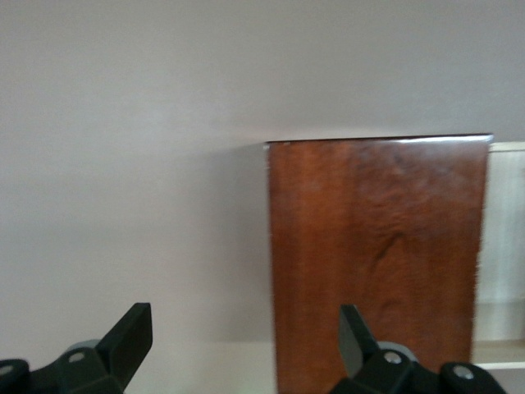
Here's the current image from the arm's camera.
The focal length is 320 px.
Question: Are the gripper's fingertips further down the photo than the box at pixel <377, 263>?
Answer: Yes.

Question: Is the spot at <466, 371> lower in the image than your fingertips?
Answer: Yes.

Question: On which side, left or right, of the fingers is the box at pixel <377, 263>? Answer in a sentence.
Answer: That's right.

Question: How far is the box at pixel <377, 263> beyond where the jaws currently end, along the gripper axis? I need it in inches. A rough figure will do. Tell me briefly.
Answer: Something like 9in.

